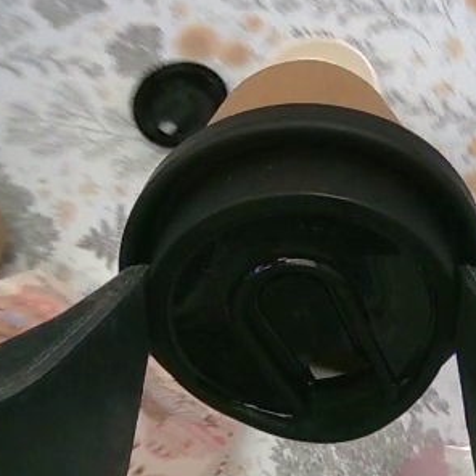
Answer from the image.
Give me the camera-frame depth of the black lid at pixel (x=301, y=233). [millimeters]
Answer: 133 mm
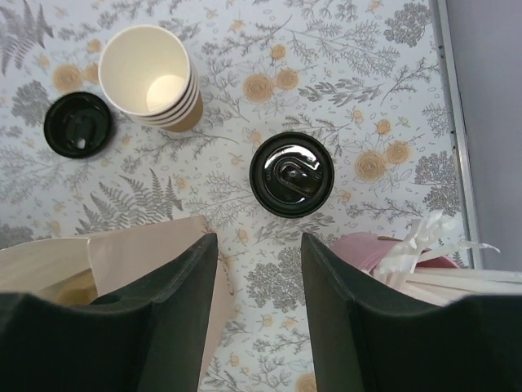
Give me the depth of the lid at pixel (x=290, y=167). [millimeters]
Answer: 326 mm
